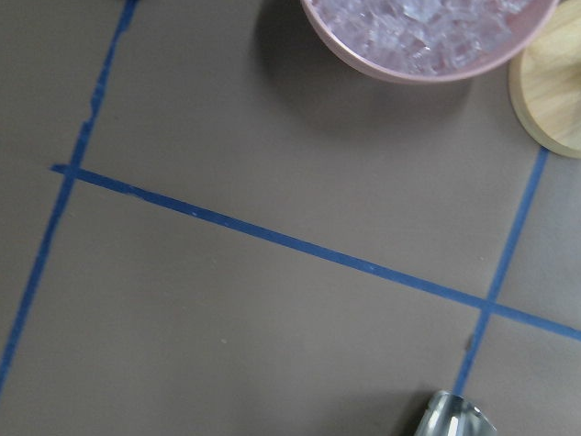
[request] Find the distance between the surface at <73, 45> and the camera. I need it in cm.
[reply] 36.9 centimetres
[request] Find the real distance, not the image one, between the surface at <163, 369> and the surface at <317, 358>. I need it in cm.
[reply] 13.9 centimetres
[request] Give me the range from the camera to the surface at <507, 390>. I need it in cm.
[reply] 40.3 centimetres
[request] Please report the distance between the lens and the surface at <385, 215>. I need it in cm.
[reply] 39.0 centimetres
